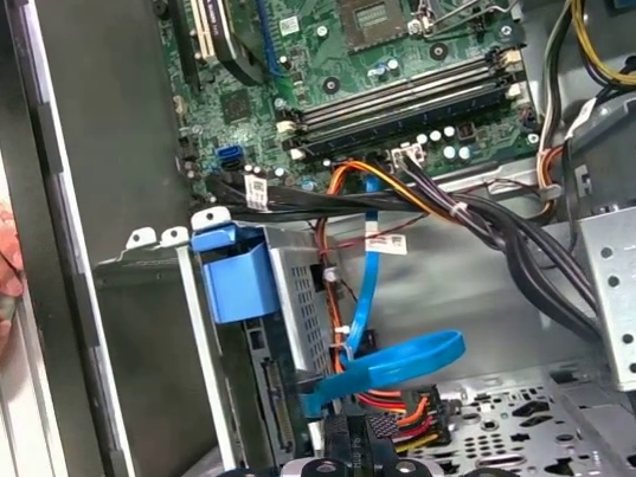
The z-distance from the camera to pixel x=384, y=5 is 32.6 centimeters.
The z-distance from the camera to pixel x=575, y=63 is 30.2 centimeters.
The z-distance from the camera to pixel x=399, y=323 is 33.7 centimeters.
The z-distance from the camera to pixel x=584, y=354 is 30.3 centimeters.
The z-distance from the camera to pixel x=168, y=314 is 29.0 centimeters.
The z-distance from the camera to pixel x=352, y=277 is 33.6 centimeters.
